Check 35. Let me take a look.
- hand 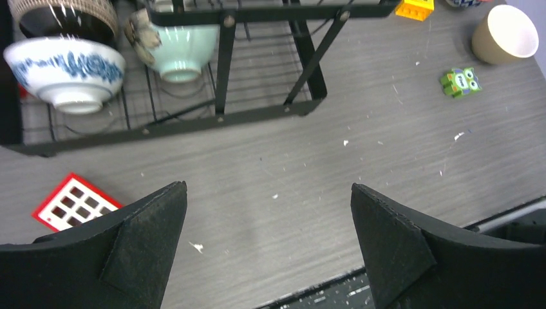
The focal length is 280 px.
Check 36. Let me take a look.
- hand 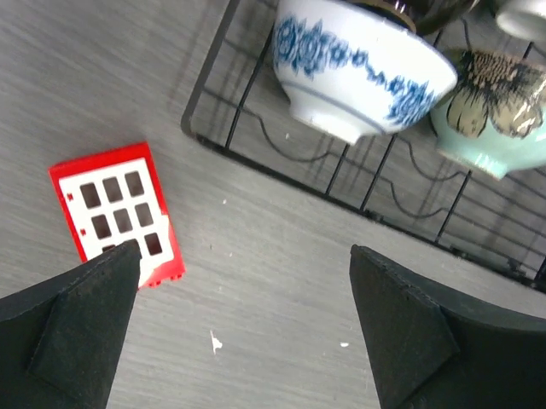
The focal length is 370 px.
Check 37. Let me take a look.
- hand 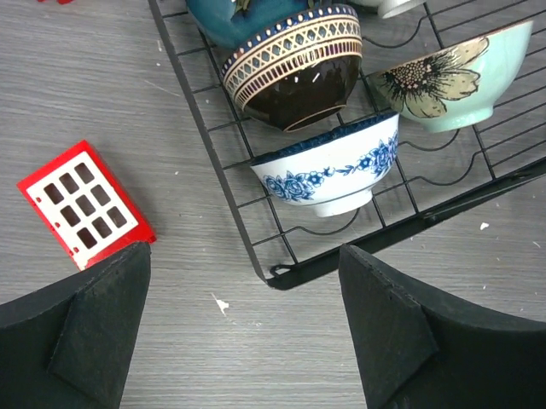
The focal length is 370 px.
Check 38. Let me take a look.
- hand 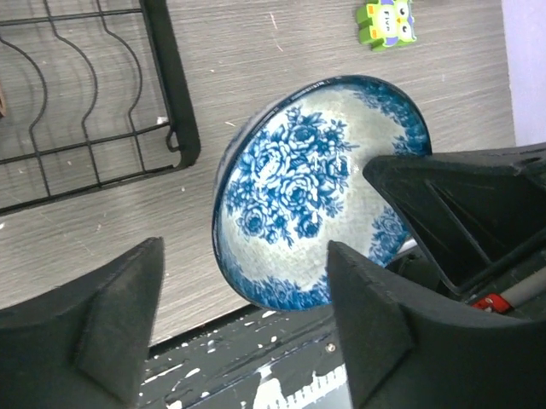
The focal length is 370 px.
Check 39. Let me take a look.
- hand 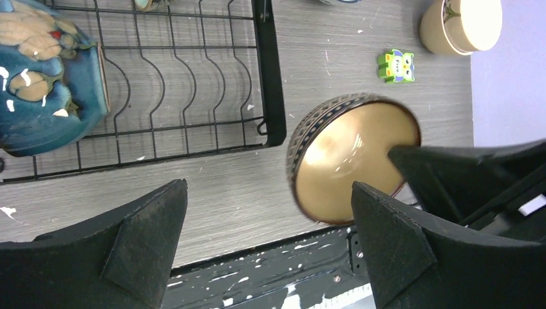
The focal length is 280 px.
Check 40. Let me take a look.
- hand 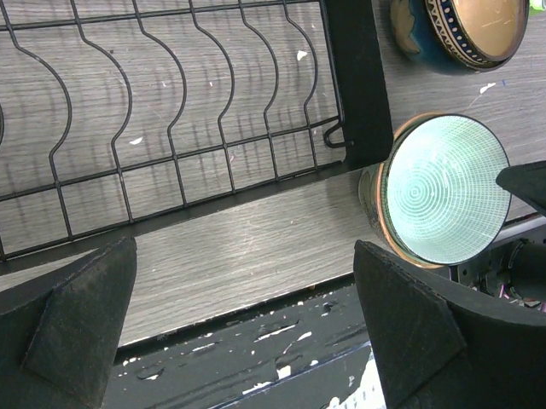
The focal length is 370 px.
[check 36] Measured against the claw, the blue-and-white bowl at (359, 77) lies right.
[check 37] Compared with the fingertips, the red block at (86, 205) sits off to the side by 127 millimeters left.
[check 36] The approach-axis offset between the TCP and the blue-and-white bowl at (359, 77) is 89 millimeters.
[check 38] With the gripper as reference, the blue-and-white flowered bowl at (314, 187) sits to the right.
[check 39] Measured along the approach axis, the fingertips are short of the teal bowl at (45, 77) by 75 millimeters.
